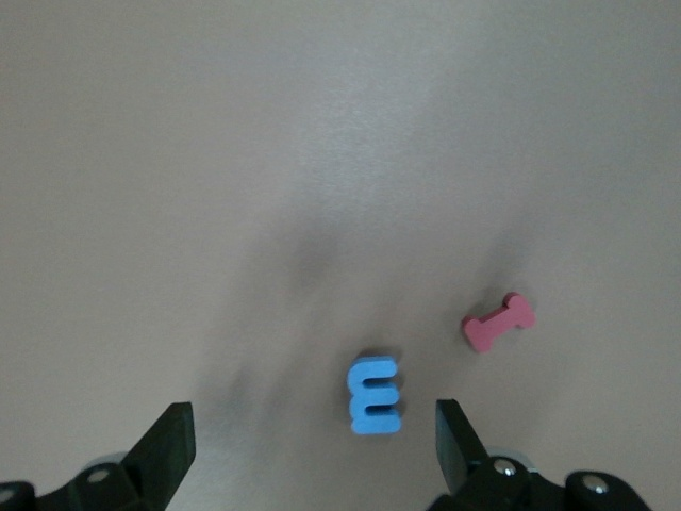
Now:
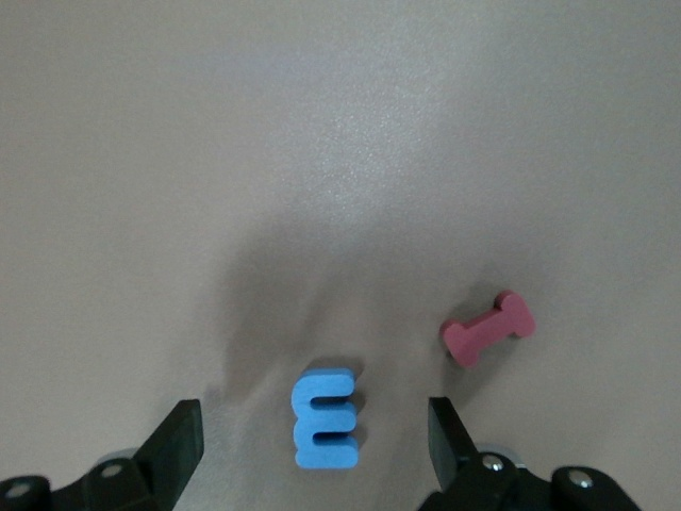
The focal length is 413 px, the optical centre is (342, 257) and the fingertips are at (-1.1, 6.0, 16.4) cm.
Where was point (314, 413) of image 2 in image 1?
[366, 391]
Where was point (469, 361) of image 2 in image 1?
[485, 347]
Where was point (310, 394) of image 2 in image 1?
[362, 376]
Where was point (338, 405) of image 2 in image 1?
[384, 384]
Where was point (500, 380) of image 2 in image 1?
[508, 361]
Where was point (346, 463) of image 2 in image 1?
[391, 429]
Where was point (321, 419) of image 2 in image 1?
[371, 396]
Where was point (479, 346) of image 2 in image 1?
[492, 336]
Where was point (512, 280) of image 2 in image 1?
[516, 283]
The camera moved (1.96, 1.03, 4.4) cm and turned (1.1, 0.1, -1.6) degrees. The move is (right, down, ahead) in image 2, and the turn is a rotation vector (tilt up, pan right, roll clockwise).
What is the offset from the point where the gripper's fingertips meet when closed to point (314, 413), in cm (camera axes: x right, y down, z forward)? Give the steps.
Match in image 1: (366, 391)
Lens distortion: small
Without the rotation = (366, 391) rotated by (-1.1, -0.1, 1.6) degrees = (362, 400)
Shift in x = 362 - 314 = 48 px
Pixels from centre = 362 - 342 = 20 px
Depth = (focal length × move right - pixels from centre × move ahead) / shift = (413 × 1.96 - 20 × 4.4) / 48 = (809.48 - 88) / 48 = 721.48 / 48 = 15.0 cm
Right of the camera = (x - centre x) × depth / focal length = (314 - 342) × 15.0 / 413 = -1.0 cm
Down from the camera = (y - centre y) × depth / focal length = (413 - 257) × 15.0 / 413 = 5.7 cm
From the fingertips = (right, down, depth) - fingertips = (-1.0, 5.7, 15.0) - (-1.1, 6.0, 16.4) = (0.1, -0.3, -1.4) cm
Between the fingers? yes
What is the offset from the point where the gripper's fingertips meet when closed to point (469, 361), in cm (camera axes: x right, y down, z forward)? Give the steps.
Match in image 1: (485, 347)
Lens distortion: small
Without the rotation = (485, 347) rotated by (-1.1, -0.1, 1.6) degrees = (482, 359)
Shift in x = 482 - 469 = 13 px
Pixels from centre = 482 - 342 = 140 px
Depth = (focal length × move right - pixels from centre × move ahead) / shift = (413 × 1.96 - 140 × 4.4) / 13 = (809.48 - 616) / 13 = 193.48 / 13 = 14.9 cm
Right of the camera = (x - centre x) × depth / focal length = (469 - 342) × 14.9 / 413 = 4.6 cm
Down from the camera = (y - centre y) × depth / focal length = (361 - 257) × 14.9 / 413 = 3.8 cm
From the fingertips = (right, down, depth) - fingertips = (4.6, 3.8, 14.9) - (-1.1, 6.0, 16.4) = (5.7, -2.2, -1.5) cm
Between the fingers? no
